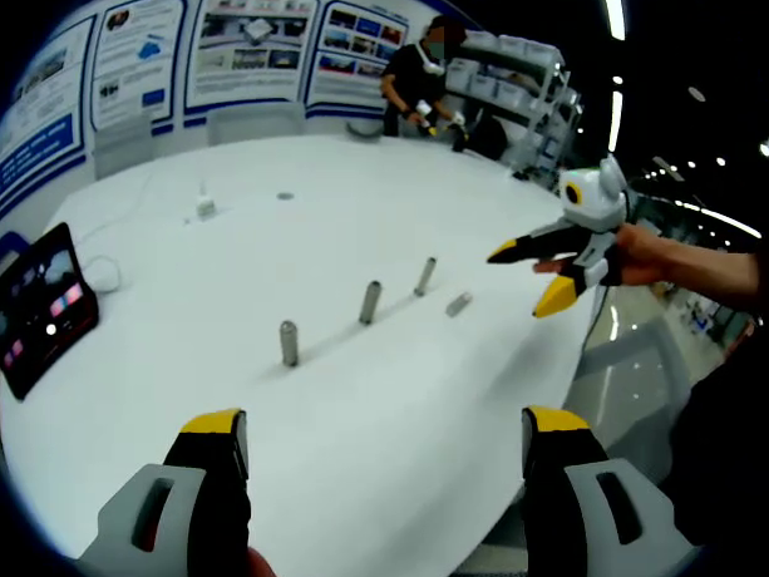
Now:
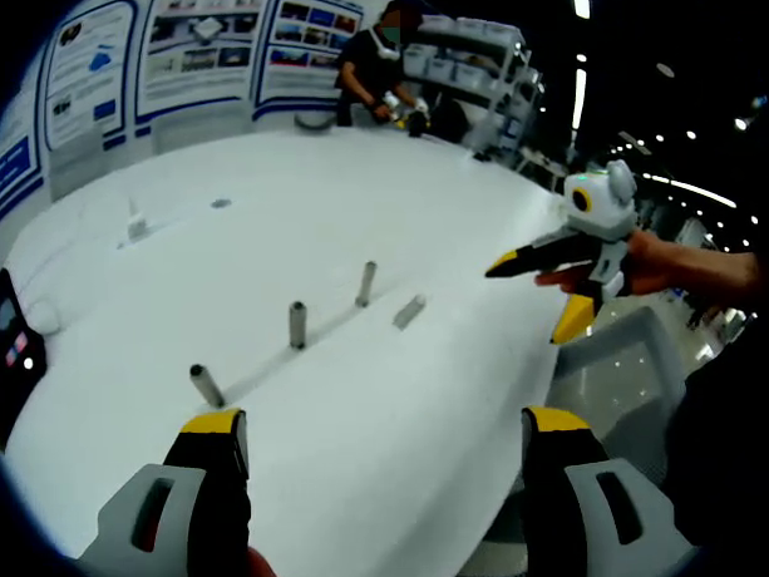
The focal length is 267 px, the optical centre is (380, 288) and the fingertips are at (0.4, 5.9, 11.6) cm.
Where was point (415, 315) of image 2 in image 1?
[462, 308]
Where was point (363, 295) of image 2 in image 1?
[421, 286]
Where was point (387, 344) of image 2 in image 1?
[438, 330]
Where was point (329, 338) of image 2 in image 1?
[392, 318]
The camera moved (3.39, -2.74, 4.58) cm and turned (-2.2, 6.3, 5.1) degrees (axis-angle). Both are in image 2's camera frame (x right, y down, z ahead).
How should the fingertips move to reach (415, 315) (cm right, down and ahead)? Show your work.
Same point in image 1: (462, 308)
Lens distortion: small
With the camera's turn undone = (462, 308) rotated by (2.2, -6.3, -5.1) degrees = (432, 291)
Disparity in y = 291 - 315 = -24 px
Pixels from centre = 291 - 288 = 3 px
Depth = (focal length × move down - pixels from centre × move ahead) / disparity = (267 × (-2.74) - 3 × 4.58) / (-24) = (-731.58 - 13.74) / (-24) = -745.32 / (-24) = 31.1 cm
Right of the camera = (x - centre x) × depth / focal length = (415 - 380) × 31.1 / 267 = 4.1 cm
Down from the camera = (y - centre y) × depth / focal length = (315 - 288) × 31.1 / 267 = 3.1 cm
Offset = (right, down, depth) - fingertips = (4.1, 3.1, 31.1) - (0.4, 5.9, 11.6) = (3.7, -2.8, 19.5) cm
Is that point where the fingertips would close? no
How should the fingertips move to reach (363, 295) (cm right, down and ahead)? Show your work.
Same point in image 1: (421, 286)
Lens distortion: small
With the camera's turn undone = (421, 286) rotated by (2.2, -6.3, -5.1) degrees = (391, 274)
Disparity in x = 391 - 363 = 28 px
Pixels from centre = 391 - 380 = 11 px
Depth = (focal length × move right - pixels from centre × move ahead) / disparity = (267 × 3.39 - 11 × 4.58) / 28 = (905.13 - 50.38) / 28 = 854.75 / 28 = 30.5 cm
Right of the camera = (x - centre x) × depth / focal length = (363 - 380) × 30.5 / 267 = -1.9 cm
Down from the camera = (y - centre y) × depth / focal length = (295 - 288) × 30.5 / 267 = 0.8 cm
Offset = (right, down, depth) - fingertips = (-1.9, 0.8, 30.5) - (0.4, 5.9, 11.6) = (-2.3, -5.1, 18.9) cm
Is that point where the fingertips would close? no
